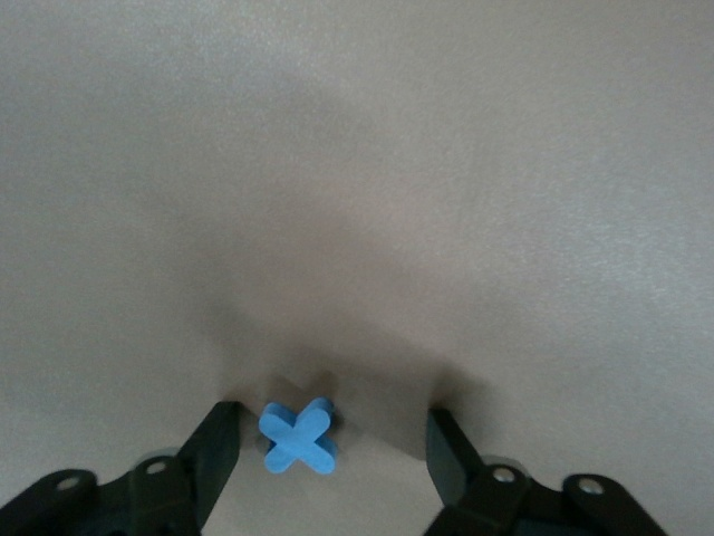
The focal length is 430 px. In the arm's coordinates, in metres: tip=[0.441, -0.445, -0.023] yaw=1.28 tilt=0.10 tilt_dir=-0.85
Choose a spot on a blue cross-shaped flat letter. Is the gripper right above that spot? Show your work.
Blue cross-shaped flat letter: at (298, 434)
Going straight down, the gripper lands at: (333, 436)
Gap right in the picture ≈ -0.009 m
Gap up in the picture ≈ 0.013 m
Picture right, in the arm's axes = (cos(yaw), sin(yaw)) = (cos(1.28), sin(1.28)) = (0.287, 0.958)
Picture up, in the arm's axes = (-sin(yaw), cos(yaw)) = (-0.958, 0.287)
Move = gap right × picture right + gap up × picture up = -0.009 × (0.287, 0.958) + 0.013 × (-0.958, 0.287) = (-0.015, -0.005) m
Goal = tip + move = (0.441, -0.445) + (-0.015, -0.005) = (0.426, -0.450) m
Distance to move = √((-0.015)² + (-0.005)²) = 0.016 m
Lined up (within 0.02 m)? 0.016 < 0.02, so yes
